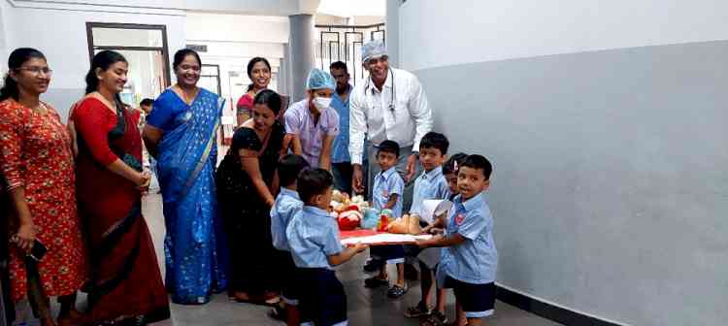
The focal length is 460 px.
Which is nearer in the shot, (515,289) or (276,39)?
(515,289)

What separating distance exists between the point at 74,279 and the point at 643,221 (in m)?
2.64

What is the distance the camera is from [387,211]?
2.35 metres

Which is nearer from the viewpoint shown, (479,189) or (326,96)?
(479,189)

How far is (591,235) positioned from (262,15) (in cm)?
654

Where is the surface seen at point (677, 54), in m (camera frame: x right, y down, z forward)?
(1.27, -0.44, 1.87)

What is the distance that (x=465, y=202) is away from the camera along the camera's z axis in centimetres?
201

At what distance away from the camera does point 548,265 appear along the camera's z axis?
2.41m

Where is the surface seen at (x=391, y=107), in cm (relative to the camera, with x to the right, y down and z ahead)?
(17, -35, 288)

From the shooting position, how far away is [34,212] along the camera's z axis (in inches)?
80.9

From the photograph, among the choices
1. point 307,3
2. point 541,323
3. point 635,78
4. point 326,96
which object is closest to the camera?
point 635,78

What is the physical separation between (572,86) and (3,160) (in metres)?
2.54

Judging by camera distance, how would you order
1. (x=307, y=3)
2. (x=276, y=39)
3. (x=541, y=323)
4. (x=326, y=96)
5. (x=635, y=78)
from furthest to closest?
(x=276, y=39) → (x=307, y=3) → (x=326, y=96) → (x=541, y=323) → (x=635, y=78)

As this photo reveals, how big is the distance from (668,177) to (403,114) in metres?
1.44

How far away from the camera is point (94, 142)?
2139 millimetres

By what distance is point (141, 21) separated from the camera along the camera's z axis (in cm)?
643

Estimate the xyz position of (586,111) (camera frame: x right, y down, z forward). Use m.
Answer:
(1.05, -0.24, 2.17)

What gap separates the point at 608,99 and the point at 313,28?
233 inches

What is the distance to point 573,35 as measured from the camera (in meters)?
2.18

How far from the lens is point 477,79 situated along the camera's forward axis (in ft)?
8.91

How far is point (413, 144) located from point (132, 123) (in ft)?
5.23

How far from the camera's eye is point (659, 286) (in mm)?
2016

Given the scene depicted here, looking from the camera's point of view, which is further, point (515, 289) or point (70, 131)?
point (515, 289)
